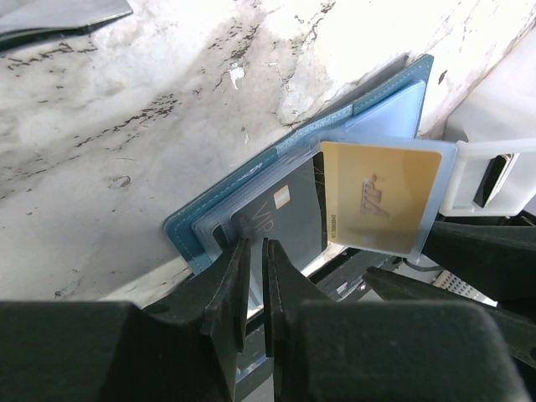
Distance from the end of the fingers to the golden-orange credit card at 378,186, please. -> 6.9 cm.
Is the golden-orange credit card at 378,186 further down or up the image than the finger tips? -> Up.
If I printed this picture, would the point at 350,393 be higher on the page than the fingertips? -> No.
